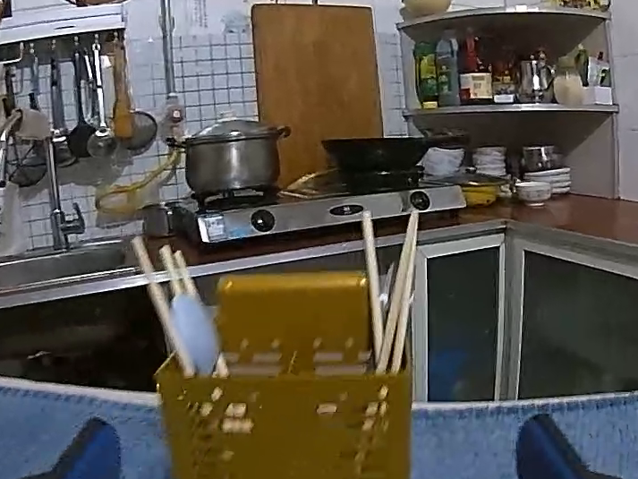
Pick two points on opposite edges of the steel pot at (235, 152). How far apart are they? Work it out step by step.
Real span ≈ 18.2 cm
Edges: (226, 119), (236, 191)
Apparent span = sqrt((236 - 226)^2 + (191 - 119)^2) = 73 px
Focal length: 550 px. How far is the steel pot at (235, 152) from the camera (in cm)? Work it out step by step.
Depth = focal length * real span / apparent span = 550 * 18.2 / 73 = 137.1 cm
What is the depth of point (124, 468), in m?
0.42
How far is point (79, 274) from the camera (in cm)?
116.5
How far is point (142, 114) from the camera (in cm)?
152.0
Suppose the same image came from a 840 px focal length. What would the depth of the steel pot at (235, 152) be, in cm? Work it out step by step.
Depth = focal length * real span / apparent span = 840 * 18.2 / 73 = 209.4 cm
